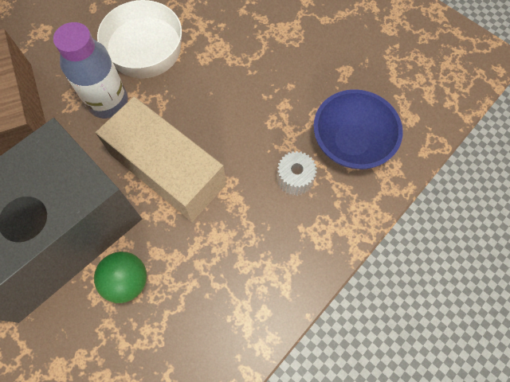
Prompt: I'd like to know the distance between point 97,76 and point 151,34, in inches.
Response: 4.7 inches

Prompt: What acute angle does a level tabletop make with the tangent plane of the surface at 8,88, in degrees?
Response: 0°

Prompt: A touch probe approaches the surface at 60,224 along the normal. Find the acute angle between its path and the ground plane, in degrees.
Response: 90°

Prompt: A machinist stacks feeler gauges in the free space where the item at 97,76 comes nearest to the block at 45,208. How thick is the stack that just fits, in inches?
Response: 1.8 inches

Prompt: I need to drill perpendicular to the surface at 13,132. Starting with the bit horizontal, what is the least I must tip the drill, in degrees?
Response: 1°

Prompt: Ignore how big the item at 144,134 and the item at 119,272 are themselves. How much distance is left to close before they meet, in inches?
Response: 2.2 inches

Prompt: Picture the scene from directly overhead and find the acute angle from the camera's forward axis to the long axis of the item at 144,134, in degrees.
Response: 52°

